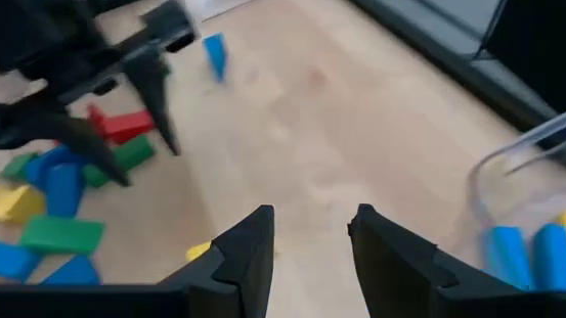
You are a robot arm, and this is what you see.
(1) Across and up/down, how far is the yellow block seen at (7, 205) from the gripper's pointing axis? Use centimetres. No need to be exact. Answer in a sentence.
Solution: It's 28 centimetres left and 9 centimetres down.
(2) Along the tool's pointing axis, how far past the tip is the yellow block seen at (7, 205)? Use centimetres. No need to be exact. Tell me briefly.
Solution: Something like 18 centimetres.
